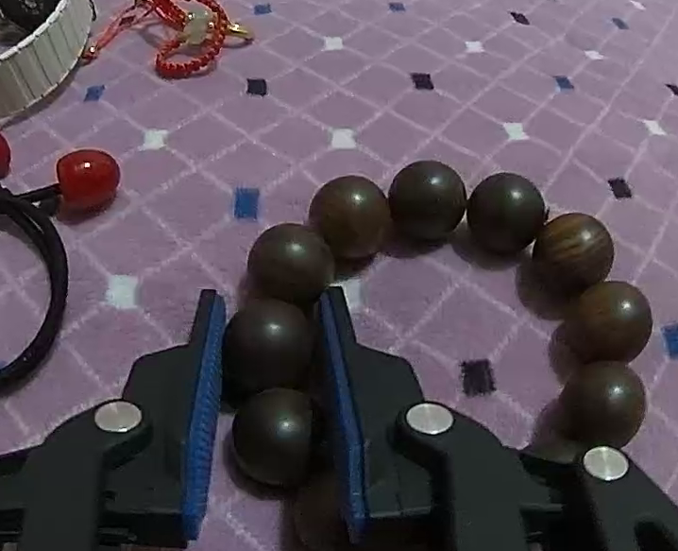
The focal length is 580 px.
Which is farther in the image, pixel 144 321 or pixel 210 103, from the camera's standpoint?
pixel 210 103

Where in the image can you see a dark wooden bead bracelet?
(454, 207)

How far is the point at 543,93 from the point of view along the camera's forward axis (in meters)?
0.184

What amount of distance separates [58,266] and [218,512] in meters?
0.066

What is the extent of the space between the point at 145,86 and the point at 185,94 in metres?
0.015

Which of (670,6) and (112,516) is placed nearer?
(112,516)

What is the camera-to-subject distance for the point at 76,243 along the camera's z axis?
135 mm

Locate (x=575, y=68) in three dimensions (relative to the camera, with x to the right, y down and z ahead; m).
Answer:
(0.090, -0.072, 0.196)

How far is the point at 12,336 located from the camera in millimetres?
117

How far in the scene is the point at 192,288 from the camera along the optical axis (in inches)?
5.15

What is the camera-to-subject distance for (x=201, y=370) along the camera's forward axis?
0.096 metres

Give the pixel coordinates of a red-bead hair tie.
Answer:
(1,283)

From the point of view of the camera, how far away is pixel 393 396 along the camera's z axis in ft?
0.304

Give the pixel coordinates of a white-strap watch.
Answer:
[20,37]

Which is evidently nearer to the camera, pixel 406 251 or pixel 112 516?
pixel 112 516

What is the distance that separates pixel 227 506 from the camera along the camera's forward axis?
0.349ft

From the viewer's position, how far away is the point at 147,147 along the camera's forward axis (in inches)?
6.12

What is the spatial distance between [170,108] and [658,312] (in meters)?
0.150

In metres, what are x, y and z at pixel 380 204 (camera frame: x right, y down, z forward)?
(0.009, -0.016, 0.133)

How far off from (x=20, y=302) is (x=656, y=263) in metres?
0.161

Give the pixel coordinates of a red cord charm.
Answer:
(185,37)
